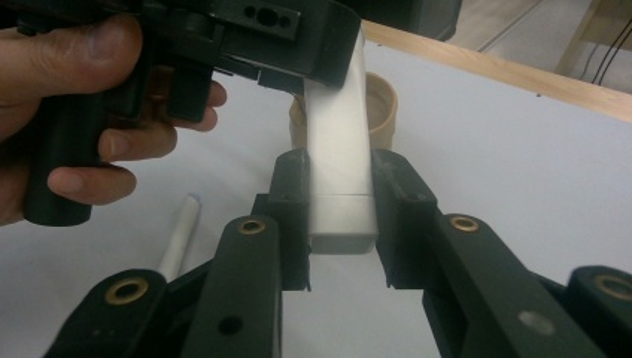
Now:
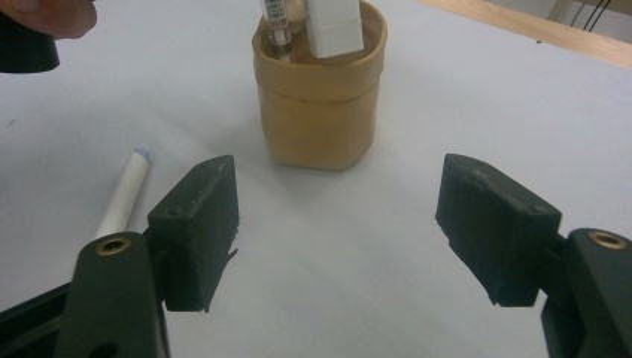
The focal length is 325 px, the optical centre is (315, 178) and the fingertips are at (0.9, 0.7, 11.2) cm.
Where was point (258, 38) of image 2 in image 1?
[294, 109]
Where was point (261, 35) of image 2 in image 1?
[296, 107]
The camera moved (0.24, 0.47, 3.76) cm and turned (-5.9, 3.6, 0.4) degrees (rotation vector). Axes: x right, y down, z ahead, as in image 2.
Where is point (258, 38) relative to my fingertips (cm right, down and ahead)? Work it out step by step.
Same point in image 1: (294, 109)
Lens distortion: small
Corrected for the turn = (294, 109) rotated by (5.9, -3.6, -0.4) degrees = (272, 73)
Parallax in y = 73 − 38 = 35 px
Pixels from centre = 73 − 178 = -105 px
Depth = (focal length × move down − pixels from centre × move ahead) / parallax = (325 × 0.47 − (-105) × 3.76) / 35 = (152.75 − (-394.8)) / 35 = 547.55 / 35 = 15.6 cm
Right of the camera = (x − centre x) × depth / focal length = (258 − 315) × 15.6 / 325 = -2.7 cm
Down from the camera = (y − centre y) × depth / focal length = (38 − 178) × 15.6 / 325 = -6.7 cm
Offset = (right, down, depth) − fingertips = (-2.7, -6.7, 15.6) − (0.9, 0.7, 11.2) = (-3.6, -7.4, 4.4) cm
If I closed now, would that point be between the fingertips? no
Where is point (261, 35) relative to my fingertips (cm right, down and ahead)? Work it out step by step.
Same point in image 1: (296, 107)
Lens distortion: small
Corrected for the turn = (296, 107) rotated by (5.9, -3.6, -0.4) degrees = (274, 71)
Parallax in y = 71 − 35 = 36 px
Pixels from centre = 71 − 178 = -107 px
Depth = (focal length × move down − pixels from centre × move ahead) / parallax = (325 × 0.47 − (-107) × 3.76) / 36 = (152.75 − (-402.32)) / 36 = 555.07 / 36 = 15.4 cm
Right of the camera = (x − centre x) × depth / focal length = (261 − 315) × 15.4 / 325 = -2.6 cm
Down from the camera = (y − centre y) × depth / focal length = (35 − 178) × 15.4 / 325 = -6.8 cm
Offset = (right, down, depth) − fingertips = (-2.6, -6.8, 15.4) − (0.9, 0.7, 11.2) = (-3.5, -7.5, 4.2) cm
If I closed now, would that point be between the fingertips? no
